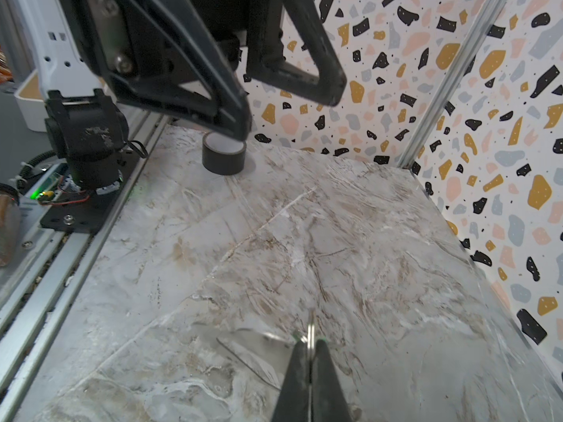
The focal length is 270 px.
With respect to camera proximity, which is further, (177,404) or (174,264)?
(174,264)

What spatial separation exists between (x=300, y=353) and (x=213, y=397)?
0.920 feet

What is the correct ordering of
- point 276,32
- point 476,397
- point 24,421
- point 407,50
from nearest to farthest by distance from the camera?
point 276,32
point 24,421
point 476,397
point 407,50

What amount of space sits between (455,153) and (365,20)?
40.0cm

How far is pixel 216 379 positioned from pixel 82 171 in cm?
34.7

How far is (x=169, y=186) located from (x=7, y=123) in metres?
0.321

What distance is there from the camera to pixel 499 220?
1.780 feet

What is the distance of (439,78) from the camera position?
0.696m

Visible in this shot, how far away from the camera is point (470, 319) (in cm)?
45.3

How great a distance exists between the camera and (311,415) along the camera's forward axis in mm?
72

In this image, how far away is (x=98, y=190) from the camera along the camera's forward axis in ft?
1.516

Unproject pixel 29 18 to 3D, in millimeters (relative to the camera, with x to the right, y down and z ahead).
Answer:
(-290, -211, 338)

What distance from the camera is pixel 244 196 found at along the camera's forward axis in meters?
0.553

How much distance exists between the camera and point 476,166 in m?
0.607

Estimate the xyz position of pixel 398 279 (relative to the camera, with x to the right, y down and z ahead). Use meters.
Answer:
(0.223, 0.121, 0.482)

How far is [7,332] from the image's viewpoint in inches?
12.89

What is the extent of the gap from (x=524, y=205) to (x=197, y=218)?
646 mm

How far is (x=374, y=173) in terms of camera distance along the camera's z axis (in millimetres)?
742

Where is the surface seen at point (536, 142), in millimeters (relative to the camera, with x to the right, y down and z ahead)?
(517, -131, 480)

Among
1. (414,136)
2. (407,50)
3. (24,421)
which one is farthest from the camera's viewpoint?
(414,136)

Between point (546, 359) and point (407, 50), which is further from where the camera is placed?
point (407, 50)

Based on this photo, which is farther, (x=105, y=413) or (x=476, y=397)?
(x=476, y=397)

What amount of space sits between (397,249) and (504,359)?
0.238m
